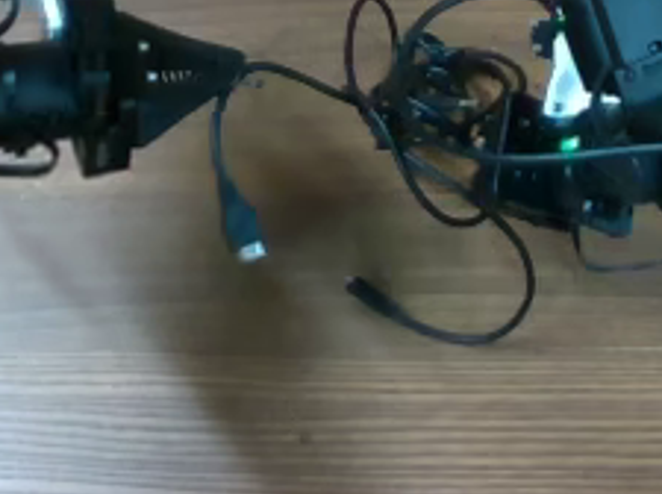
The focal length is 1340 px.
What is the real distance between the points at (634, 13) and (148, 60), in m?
0.29
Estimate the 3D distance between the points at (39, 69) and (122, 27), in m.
0.06
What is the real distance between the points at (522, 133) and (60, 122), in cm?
26.3
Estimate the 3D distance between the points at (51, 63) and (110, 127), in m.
0.05
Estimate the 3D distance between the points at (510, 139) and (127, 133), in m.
0.22
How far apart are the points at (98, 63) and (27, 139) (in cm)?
6.7
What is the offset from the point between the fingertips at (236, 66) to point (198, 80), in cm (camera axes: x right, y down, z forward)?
-2.0, 1.2, -2.1
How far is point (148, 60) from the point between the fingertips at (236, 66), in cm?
5.2
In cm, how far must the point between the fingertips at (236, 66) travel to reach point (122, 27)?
7.2
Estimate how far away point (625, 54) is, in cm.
68.2
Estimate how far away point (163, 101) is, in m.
0.76
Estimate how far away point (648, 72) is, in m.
0.69
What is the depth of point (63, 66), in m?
0.74
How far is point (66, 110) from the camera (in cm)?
74.2
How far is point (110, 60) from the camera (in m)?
0.75
